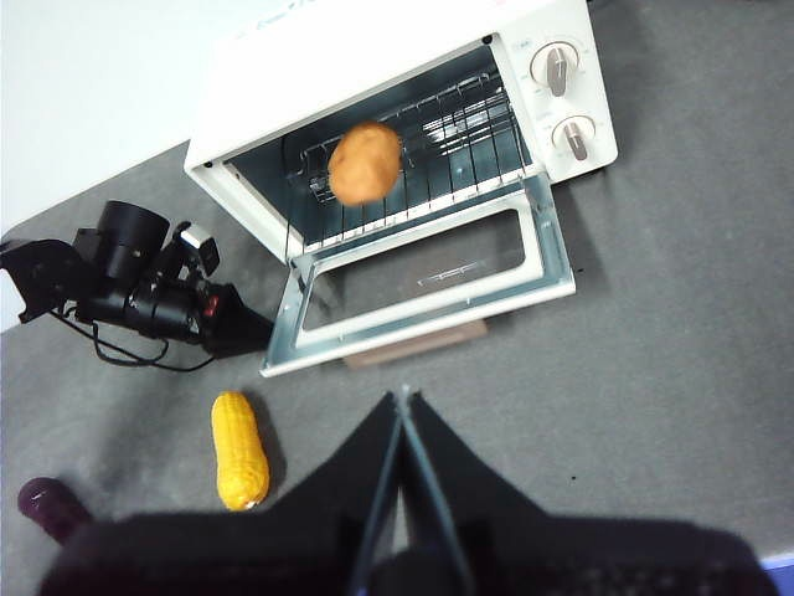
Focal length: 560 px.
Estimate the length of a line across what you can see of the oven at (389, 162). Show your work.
Actual size ~ 35.8 cm
Edge pixels: (220, 204), (607, 109)
Size in pixels = sqrt((607 - 220)**2 + (204 - 109)**2) = 398 px
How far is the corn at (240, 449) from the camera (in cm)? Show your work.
Actual size ~ 4.1 cm
Edge pixels: (216, 452), (261, 448)
Size in pixels = sqrt((261 - 216)**2 + (452 - 448)**2) = 45 px
Distance from the camera = focal length * actual size / size in pixels = 560 * 4.1 / 45 = 51.0 cm
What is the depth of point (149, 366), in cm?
68.9
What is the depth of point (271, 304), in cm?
65.6
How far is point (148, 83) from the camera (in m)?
0.86
